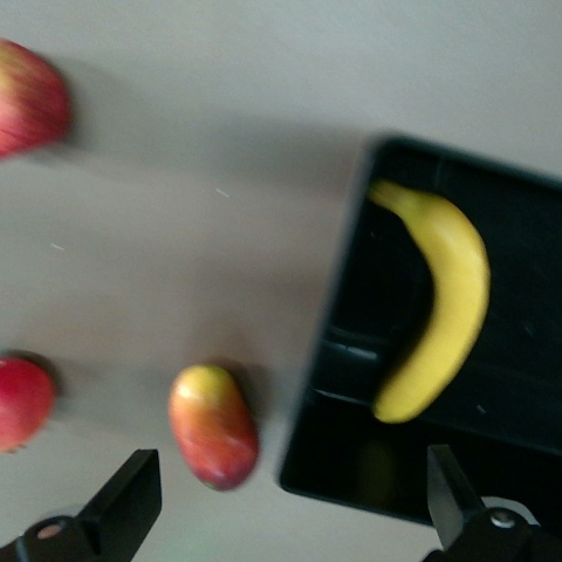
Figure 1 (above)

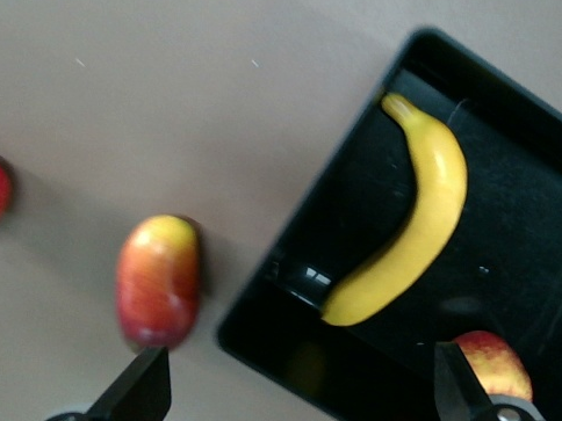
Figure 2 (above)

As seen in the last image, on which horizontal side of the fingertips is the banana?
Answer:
right
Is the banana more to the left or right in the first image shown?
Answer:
right
